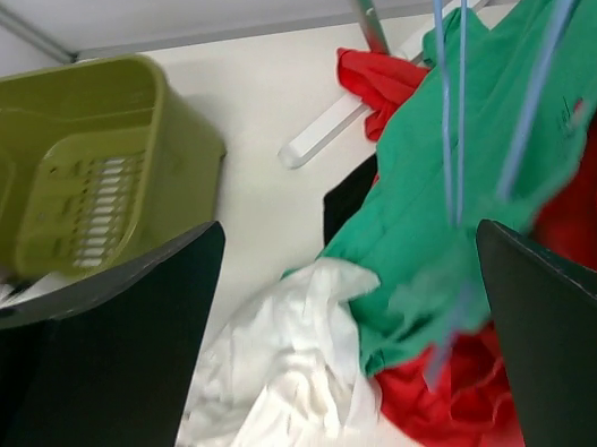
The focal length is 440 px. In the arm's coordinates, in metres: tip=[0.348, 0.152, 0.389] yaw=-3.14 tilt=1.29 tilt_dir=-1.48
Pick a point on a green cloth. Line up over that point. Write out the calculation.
Green cloth: at (400, 237)
Where the gripper would land: (456, 324)
Gap right in the picture ≈ -0.043 m
Gap up in the picture ≈ 0.082 m
Picture right, in the arm's axes = (cos(yaw), sin(yaw)) = (cos(-3.14), sin(-3.14)) = (-1.000, -0.002)
Picture up, in the arm's axes = (-sin(yaw), cos(yaw)) = (0.002, -1.000)
Move = gap right * picture right + gap up * picture up = -0.043 * (-1.000, -0.002) + 0.082 * (0.002, -1.000) = (0.043, -0.082) m
New position = tip + move = (0.348, 0.152) + (0.043, -0.082) = (0.391, 0.070) m
Length of the move = sqrt(0.043^2 + (-0.082)^2) = 0.093 m
Lined up before moving (within 0.02 m)? 0.093 >= 0.02, so no
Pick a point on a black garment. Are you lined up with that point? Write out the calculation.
Black garment: at (344, 198)
Where the gripper would land: (456, 324)
Gap right in the picture ≈ -0.125 m
Gap up in the picture ≈ 0.155 m
Picture right, in the arm's axes = (cos(yaw), sin(yaw)) = (cos(-3.14), sin(-3.14)) = (-1.000, -0.002)
Picture up, in the arm's axes = (-sin(yaw), cos(yaw)) = (0.002, -1.000)
Move = gap right * picture right + gap up * picture up = -0.125 * (-1.000, -0.002) + 0.155 * (0.002, -1.000) = (0.125, -0.155) m
New position = tip + move = (0.348, 0.152) + (0.125, -0.155) = (0.473, -0.003) m
Length of the move = sqrt(0.125^2 + (-0.155)^2) = 0.199 m
Lined up (within 0.02 m)? 0.199 >= 0.02, so no
